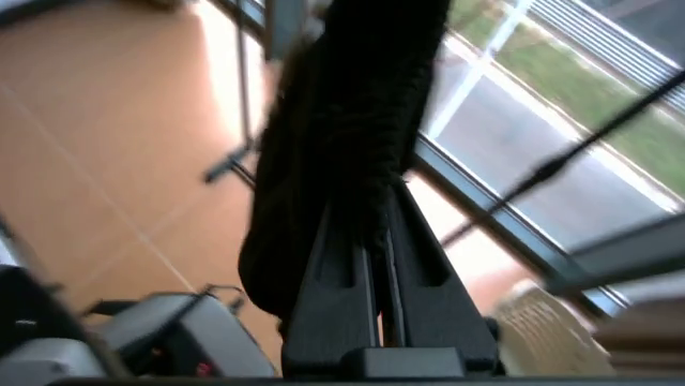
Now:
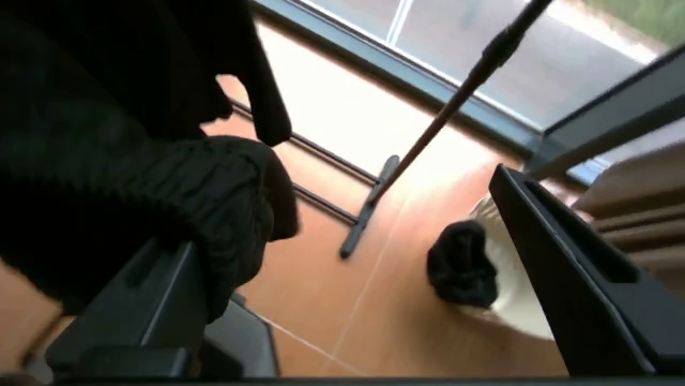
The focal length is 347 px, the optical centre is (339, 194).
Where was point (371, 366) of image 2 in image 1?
out of view
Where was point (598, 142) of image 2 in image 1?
[620, 273]
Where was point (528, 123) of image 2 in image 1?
[555, 243]
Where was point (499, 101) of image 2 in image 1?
[527, 215]
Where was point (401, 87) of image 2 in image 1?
[439, 182]
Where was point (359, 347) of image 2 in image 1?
out of view
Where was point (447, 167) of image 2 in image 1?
[470, 265]
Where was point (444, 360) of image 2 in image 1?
out of view
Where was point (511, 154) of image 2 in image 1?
[532, 267]
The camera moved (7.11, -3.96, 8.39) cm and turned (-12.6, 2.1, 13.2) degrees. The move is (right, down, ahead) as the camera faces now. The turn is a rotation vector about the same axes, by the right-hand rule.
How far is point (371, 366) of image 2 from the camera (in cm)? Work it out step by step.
Same point in image 1: out of view, so can't triangulate
Estimated depth ≈ 110.8 cm
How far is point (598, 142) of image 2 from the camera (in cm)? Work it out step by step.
Same point in image 1: (620, 273)
Lens distortion: small
Corrected for the turn = (620, 273) rotated by (12.6, -2.1, -13.2) degrees = (600, 133)
Parallax in y = 133 - 142 = -9 px, too small to triangulate
Estimated depth ≈ 103.3 cm
